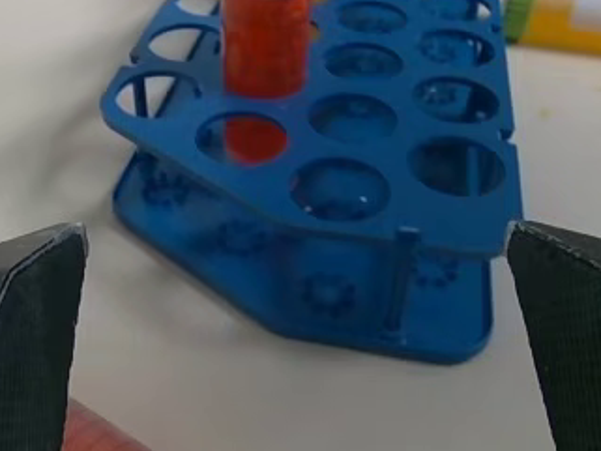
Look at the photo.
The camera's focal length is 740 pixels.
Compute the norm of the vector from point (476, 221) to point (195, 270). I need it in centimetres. 8.7
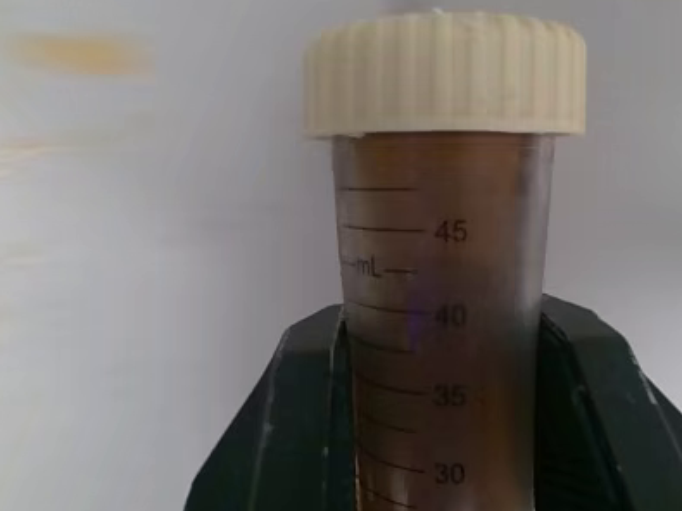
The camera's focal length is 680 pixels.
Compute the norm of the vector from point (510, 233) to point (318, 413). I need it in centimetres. 2.9
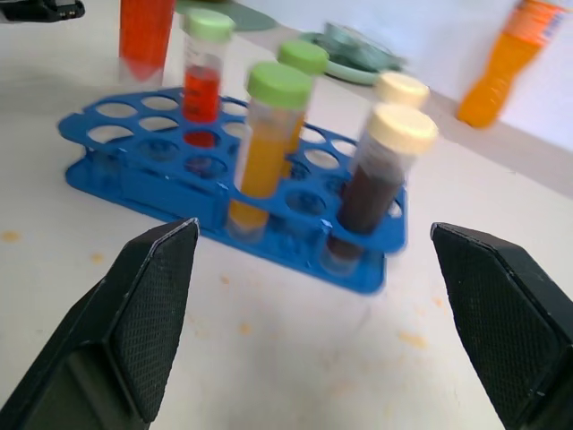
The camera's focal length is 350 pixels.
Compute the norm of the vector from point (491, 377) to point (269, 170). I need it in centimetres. 15.9
